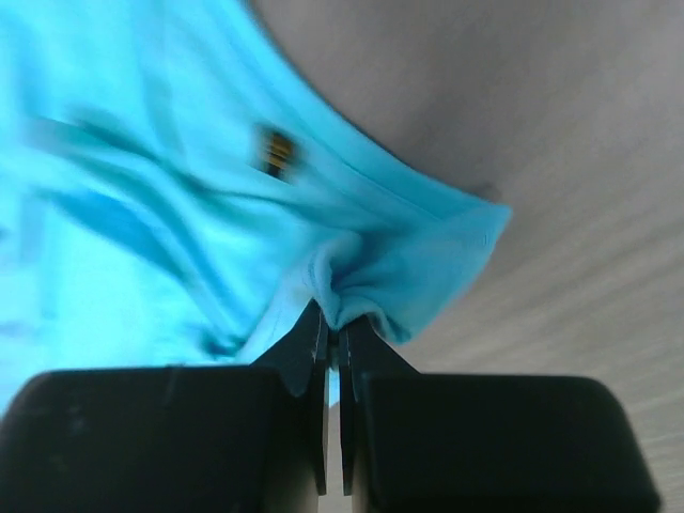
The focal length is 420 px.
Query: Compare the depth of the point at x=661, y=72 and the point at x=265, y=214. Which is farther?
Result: The point at x=265, y=214
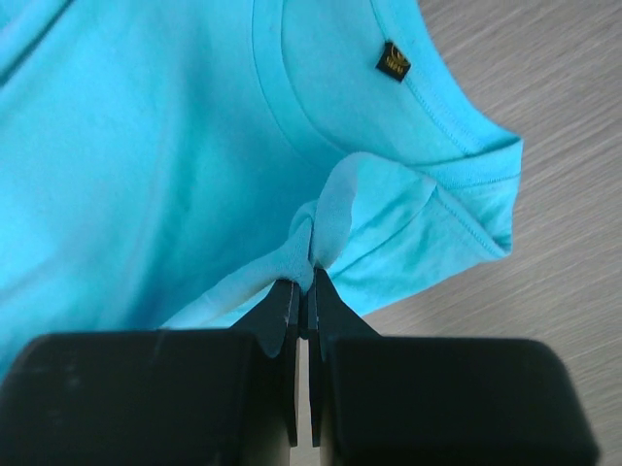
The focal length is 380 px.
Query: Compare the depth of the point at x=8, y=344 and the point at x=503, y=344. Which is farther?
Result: The point at x=8, y=344
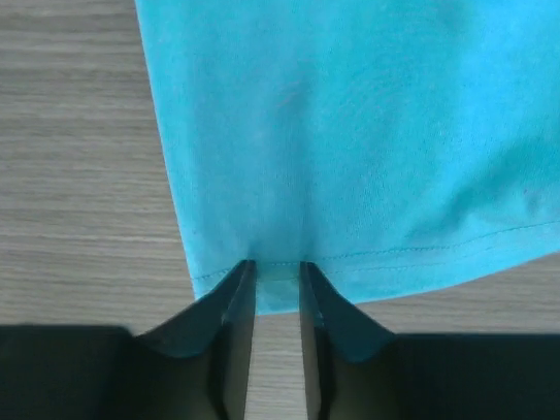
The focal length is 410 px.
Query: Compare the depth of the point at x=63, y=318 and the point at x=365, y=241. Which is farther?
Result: The point at x=63, y=318
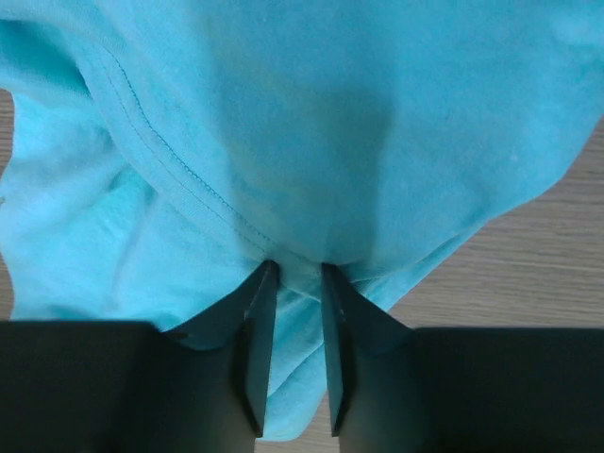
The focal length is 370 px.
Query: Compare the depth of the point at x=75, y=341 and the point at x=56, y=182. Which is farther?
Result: The point at x=56, y=182
